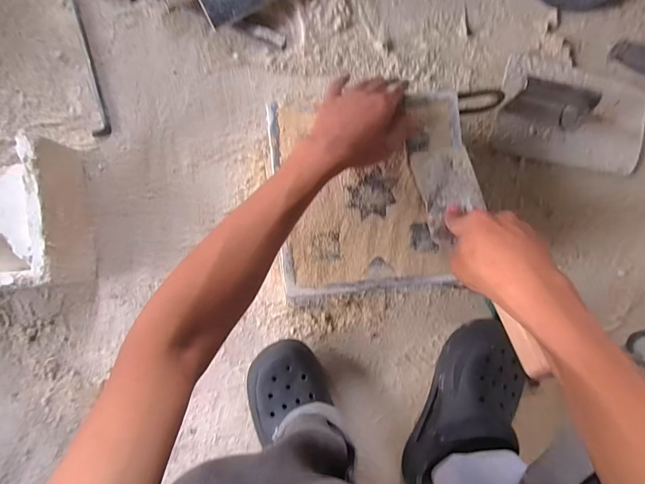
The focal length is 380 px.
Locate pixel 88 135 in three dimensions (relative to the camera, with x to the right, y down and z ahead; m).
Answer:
(-0.363, -0.163, 0.577)

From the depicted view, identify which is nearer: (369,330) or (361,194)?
(361,194)

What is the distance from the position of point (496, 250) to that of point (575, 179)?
1.271 ft

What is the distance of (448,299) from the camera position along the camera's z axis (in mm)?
593

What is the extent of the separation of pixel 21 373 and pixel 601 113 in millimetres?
983

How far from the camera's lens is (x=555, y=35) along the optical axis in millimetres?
605

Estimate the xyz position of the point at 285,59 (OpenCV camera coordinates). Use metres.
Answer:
(-0.058, -0.274, 0.591)

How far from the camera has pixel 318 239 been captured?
457mm

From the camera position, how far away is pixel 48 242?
47.5 centimetres

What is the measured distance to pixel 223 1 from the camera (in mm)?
558

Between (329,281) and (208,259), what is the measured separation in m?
0.186

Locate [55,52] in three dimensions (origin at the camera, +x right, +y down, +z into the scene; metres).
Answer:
(-0.405, -0.285, 0.572)

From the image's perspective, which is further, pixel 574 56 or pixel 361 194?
pixel 574 56

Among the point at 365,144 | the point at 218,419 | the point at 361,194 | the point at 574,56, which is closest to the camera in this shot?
the point at 365,144

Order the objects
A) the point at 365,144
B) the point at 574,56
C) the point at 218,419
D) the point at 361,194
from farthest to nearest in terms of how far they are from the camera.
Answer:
1. the point at 574,56
2. the point at 218,419
3. the point at 361,194
4. the point at 365,144

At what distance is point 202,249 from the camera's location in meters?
0.303

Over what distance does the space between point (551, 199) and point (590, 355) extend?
0.403 m

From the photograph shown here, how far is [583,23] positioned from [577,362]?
584 mm

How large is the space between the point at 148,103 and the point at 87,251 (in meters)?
0.242

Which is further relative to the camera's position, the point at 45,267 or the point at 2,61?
the point at 2,61

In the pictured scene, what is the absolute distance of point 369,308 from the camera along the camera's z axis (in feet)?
1.923

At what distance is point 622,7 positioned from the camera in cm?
62.2

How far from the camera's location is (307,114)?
1.510 feet
